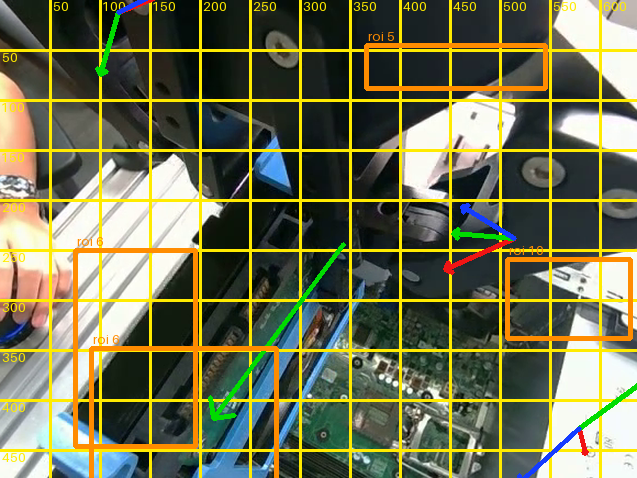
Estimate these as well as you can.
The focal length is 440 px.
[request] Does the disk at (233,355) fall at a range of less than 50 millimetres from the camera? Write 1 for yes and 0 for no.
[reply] 0
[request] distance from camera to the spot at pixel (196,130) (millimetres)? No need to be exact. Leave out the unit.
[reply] 95
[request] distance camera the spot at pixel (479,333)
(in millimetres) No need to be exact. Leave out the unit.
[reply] 384
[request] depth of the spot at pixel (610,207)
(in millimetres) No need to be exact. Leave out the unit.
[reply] 66
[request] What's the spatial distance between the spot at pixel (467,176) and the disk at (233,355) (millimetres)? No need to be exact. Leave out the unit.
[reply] 73
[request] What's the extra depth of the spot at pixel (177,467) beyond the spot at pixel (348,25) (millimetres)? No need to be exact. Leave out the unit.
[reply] 45
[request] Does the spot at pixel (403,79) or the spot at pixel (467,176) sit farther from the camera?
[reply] spot at pixel (467,176)
